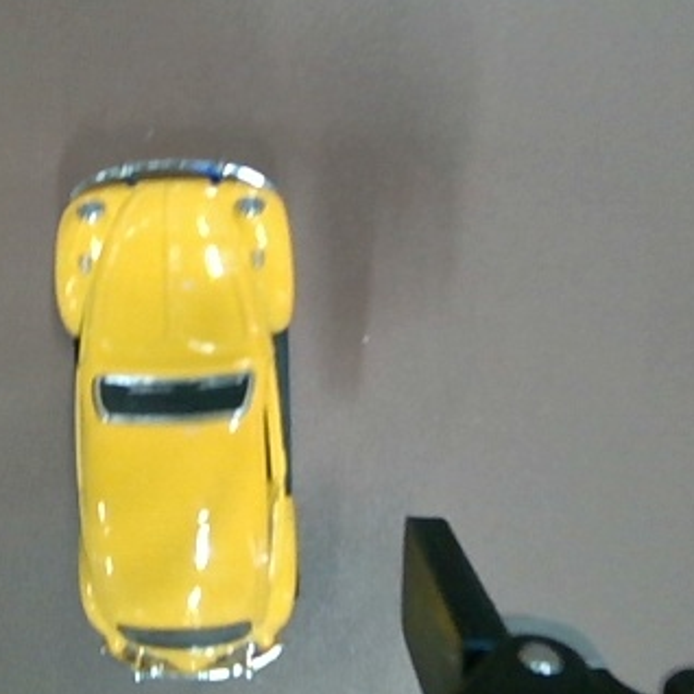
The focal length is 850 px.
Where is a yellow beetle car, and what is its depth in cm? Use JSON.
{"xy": [171, 258], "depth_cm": 15.1}
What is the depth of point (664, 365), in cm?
18.3
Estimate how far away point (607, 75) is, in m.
0.174
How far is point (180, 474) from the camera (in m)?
0.153
